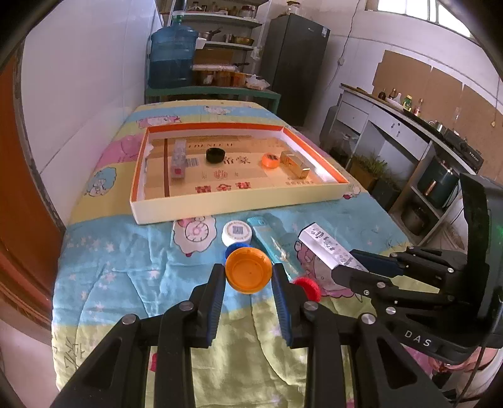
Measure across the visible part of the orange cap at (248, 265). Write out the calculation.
Physical size ≈ 3.1 cm
Edge pixels: (246, 294), (250, 246)
Size in the image = √((250 - 246)² + (294 - 246)²) = 48 px
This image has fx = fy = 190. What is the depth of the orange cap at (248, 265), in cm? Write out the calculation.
Depth = focal length × physical size / size in the image = 190 × 3.1 / 48 = 12.3 cm
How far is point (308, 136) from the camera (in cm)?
212.7
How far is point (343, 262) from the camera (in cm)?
15.7
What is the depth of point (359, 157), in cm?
125.4
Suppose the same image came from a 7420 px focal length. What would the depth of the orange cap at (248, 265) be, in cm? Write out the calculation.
Depth = focal length × physical size / size in the image = 7420 × 3.1 / 48 = 479.2 cm
